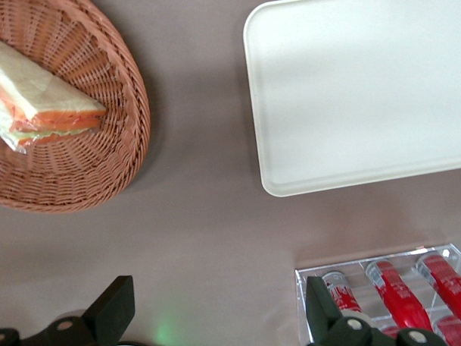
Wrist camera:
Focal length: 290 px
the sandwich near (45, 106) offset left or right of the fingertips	left: 18.1 centimeters
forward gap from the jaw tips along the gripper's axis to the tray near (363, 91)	26.5 centimeters
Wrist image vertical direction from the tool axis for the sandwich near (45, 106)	up
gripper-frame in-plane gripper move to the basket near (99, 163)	left: 19.2 centimeters; up: 4.2 centimeters
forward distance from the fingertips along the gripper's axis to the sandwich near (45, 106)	14.0 centimeters
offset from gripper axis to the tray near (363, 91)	right: 17.8 centimeters; up: 14.0 centimeters
